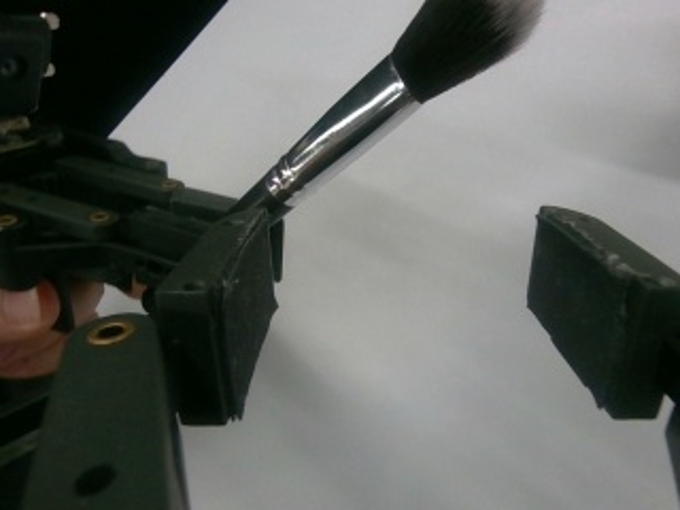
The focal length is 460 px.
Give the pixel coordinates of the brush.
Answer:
(345, 122)

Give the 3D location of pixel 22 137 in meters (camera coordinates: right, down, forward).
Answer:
(-0.112, -0.042, 0.169)

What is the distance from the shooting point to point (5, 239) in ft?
0.402

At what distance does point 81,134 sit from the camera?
7.31 inches

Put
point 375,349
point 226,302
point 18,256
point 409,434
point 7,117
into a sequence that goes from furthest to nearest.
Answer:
point 375,349, point 409,434, point 7,117, point 18,256, point 226,302

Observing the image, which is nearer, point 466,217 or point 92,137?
point 92,137

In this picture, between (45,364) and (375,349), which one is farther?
(375,349)

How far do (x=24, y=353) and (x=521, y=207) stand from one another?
212mm

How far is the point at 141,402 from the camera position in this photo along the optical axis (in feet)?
0.194

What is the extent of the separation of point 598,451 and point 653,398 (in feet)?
0.347

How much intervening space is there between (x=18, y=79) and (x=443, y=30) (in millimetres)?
152

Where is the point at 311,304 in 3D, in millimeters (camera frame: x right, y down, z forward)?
(-15, 27, 253)

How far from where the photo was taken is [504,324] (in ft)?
0.646

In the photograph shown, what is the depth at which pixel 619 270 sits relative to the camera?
71mm

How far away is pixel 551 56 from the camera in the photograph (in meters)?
0.254

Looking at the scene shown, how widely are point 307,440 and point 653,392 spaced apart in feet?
0.562

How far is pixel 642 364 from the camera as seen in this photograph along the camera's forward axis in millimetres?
71

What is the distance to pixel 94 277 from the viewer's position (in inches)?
5.47
